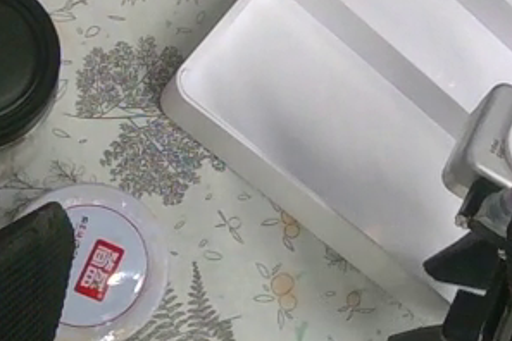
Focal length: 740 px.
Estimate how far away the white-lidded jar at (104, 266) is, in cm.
27.2
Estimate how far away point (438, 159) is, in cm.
45.2
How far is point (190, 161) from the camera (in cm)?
39.2
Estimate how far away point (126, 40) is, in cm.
39.2
